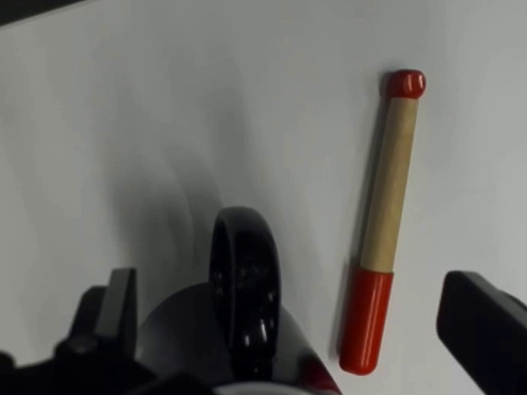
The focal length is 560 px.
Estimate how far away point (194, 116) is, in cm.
26.1
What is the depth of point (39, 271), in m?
0.27
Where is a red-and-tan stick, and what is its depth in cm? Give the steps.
Location: (363, 313)
Edge pixels: (354, 372), (409, 70)
Apparent size = √((409 - 354)² + (372 - 70)²) = 307 px
Actual size ≈ 14.0 cm
Distance = focal length × actual size / apparent size = 560 × 14.0 / 307 = 25.5 cm
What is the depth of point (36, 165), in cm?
26.4
